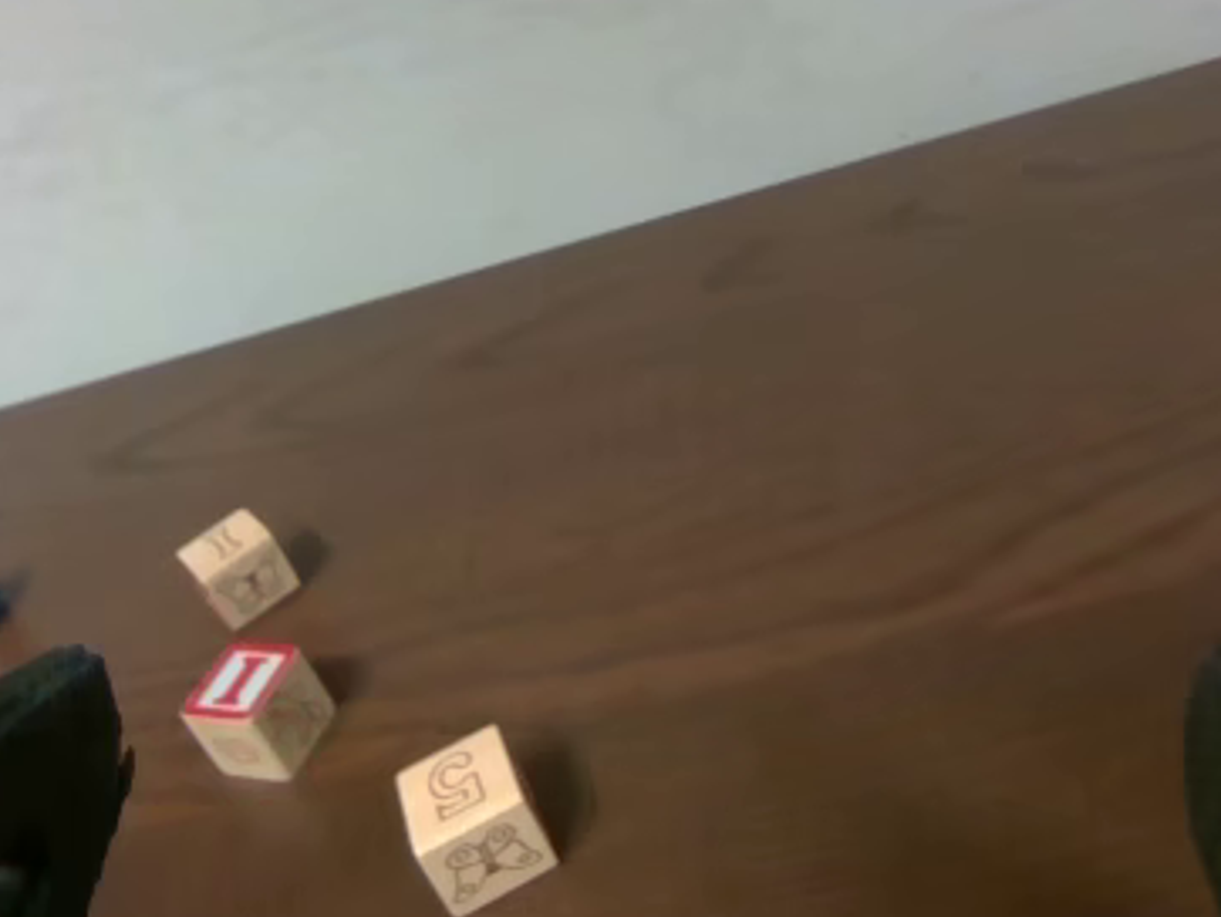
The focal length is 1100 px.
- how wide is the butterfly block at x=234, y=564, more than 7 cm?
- no
